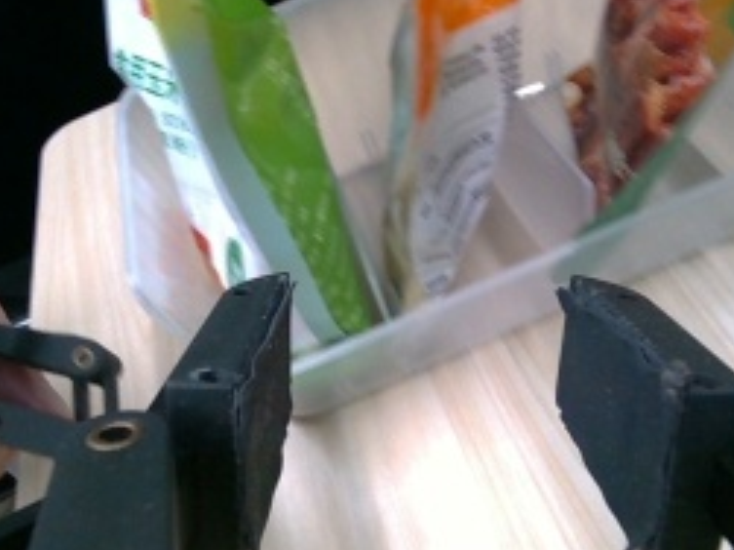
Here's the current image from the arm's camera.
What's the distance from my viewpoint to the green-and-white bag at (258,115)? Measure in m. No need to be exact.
0.20 meters.
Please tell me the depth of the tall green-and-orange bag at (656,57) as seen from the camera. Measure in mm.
203 millimeters.
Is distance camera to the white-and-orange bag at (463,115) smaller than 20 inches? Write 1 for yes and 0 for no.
1
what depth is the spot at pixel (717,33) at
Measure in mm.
171 millimeters.
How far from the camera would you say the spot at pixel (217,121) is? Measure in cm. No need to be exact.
19 centimeters.
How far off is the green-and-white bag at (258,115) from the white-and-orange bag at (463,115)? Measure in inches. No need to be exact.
3 inches.
